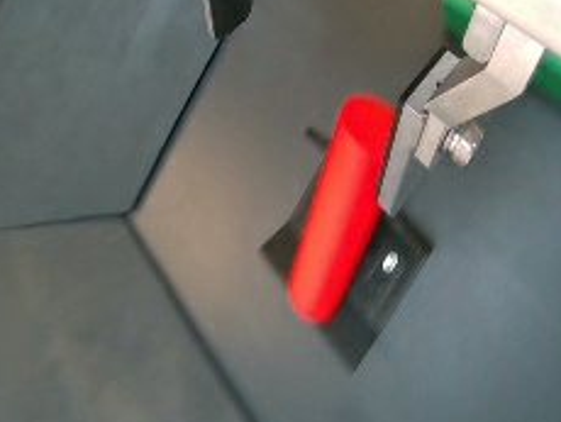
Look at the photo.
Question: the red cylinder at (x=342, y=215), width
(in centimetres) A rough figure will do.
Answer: About 5 cm.

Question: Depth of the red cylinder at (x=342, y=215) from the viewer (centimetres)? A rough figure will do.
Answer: About 27 cm.

